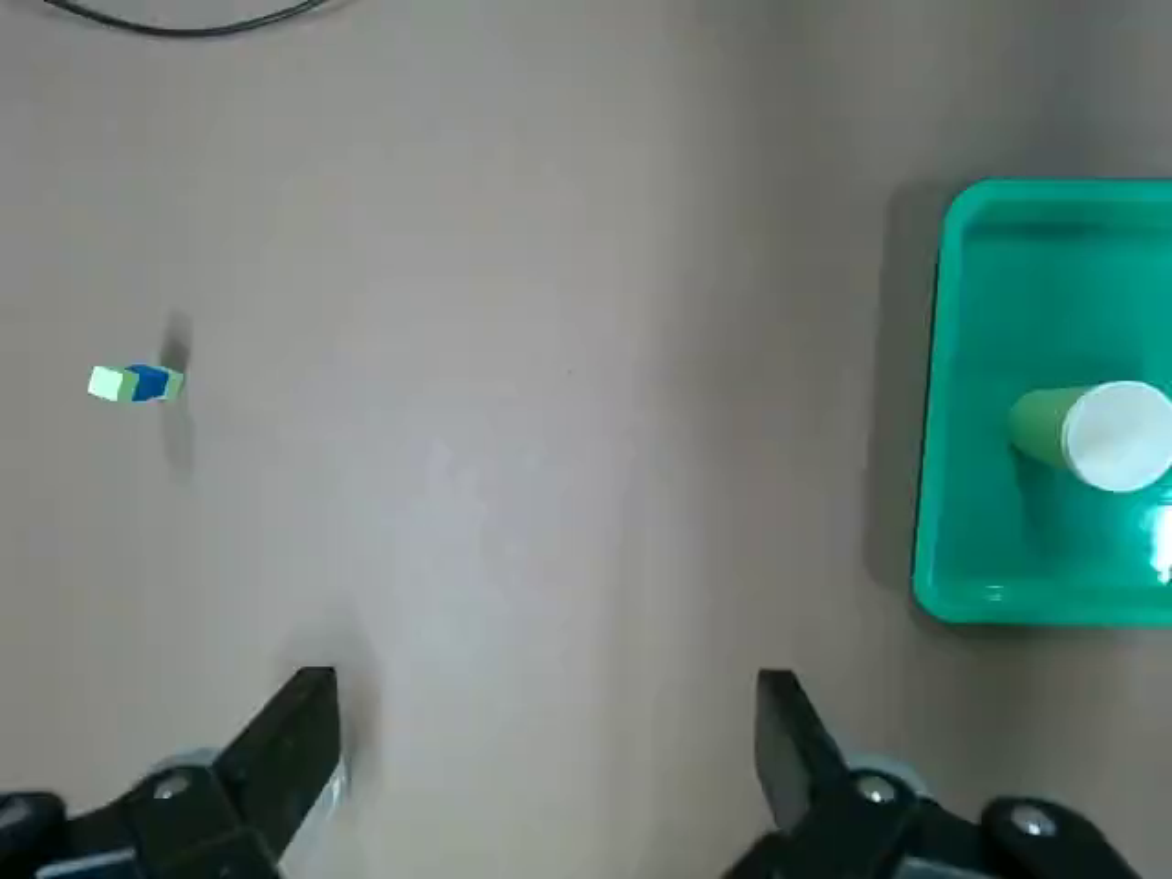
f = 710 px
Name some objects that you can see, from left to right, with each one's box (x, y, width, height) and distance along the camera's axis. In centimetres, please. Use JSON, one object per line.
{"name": "blue and green block", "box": [88, 364, 97, 39], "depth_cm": 51.7}
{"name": "green plastic tray", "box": [912, 179, 260, 447], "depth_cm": 54.4}
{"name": "green cup", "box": [1009, 381, 163, 112], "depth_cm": 45.1}

